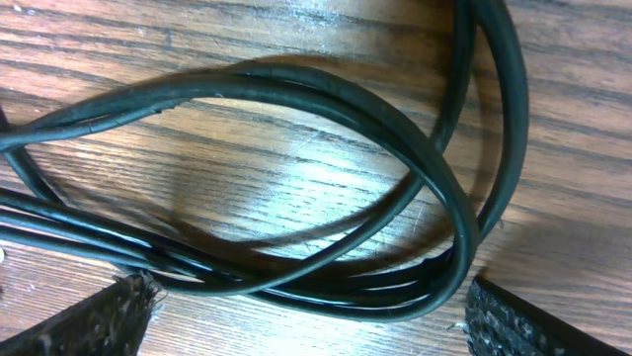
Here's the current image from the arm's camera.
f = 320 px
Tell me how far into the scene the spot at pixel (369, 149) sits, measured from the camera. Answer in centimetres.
8 cm
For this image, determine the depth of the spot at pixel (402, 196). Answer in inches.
3 in
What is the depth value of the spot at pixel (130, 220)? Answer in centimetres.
11 cm
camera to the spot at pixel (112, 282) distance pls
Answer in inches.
5 in
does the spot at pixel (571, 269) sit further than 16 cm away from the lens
no
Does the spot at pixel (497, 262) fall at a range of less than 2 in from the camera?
no
